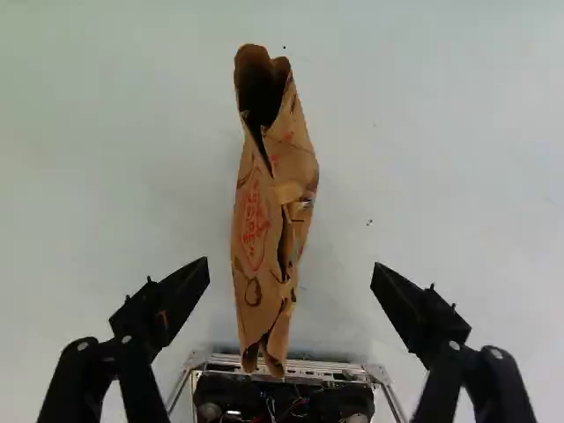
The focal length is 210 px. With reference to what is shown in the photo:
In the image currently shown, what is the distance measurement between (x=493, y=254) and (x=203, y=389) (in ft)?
2.914

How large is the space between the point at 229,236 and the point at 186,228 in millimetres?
121

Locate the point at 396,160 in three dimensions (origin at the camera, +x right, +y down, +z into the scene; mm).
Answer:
(273, -155, 537)

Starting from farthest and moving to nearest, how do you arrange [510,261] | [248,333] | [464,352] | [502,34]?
[510,261] → [502,34] → [248,333] → [464,352]

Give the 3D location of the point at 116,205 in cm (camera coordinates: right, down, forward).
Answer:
(-47.0, -4.1, 56.7)

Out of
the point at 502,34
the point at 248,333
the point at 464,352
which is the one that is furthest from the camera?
the point at 502,34

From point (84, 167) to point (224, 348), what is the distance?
2.141ft

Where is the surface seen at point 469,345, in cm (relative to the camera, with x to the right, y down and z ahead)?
(57.2, 39.5, 65.0)

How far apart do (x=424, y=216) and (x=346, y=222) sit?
0.211 m

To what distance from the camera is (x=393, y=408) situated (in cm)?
55.3

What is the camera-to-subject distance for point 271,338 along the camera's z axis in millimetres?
268

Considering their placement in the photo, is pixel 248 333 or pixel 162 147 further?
pixel 162 147

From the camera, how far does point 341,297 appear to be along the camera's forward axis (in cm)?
62.2

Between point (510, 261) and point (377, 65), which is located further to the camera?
point (510, 261)

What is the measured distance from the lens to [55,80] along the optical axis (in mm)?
500

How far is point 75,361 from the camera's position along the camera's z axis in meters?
0.092

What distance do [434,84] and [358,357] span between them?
79.7 cm

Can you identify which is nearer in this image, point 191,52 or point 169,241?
point 191,52

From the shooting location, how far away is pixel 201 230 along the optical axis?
1.905 ft

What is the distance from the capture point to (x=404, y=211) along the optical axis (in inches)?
22.24

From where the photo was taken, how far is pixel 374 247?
58.7 centimetres

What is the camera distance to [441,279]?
1.986 feet

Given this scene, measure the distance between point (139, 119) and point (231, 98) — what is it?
0.238 m
